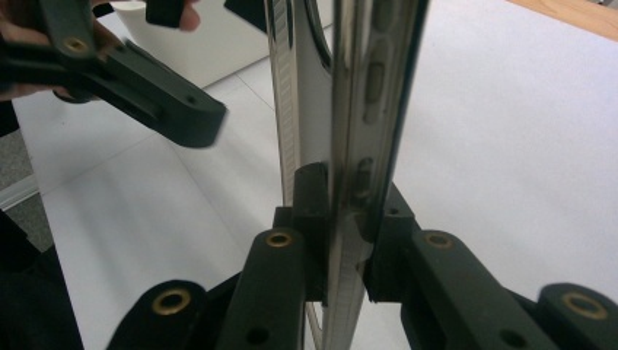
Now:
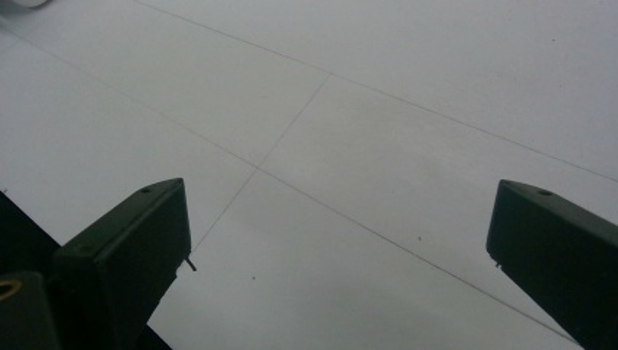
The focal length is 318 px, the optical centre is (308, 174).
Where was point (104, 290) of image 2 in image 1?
on the gripper
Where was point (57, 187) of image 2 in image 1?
out of view
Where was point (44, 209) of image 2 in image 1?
out of view
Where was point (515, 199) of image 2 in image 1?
on the gripper
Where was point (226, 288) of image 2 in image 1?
out of view
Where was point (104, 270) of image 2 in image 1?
on the gripper
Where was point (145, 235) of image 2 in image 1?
on the gripper
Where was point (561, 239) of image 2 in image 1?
on the gripper
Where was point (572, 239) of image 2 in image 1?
on the gripper
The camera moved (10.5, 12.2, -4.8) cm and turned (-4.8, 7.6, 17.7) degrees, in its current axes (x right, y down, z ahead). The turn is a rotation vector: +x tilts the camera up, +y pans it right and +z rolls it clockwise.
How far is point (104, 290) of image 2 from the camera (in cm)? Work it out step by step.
Match in image 1: it moves with the camera, so can't triangulate
Estimated depth: about 5.8 cm
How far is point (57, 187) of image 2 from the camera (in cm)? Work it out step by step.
Match in image 1: out of view, so can't triangulate
Estimated depth: about 22.5 cm
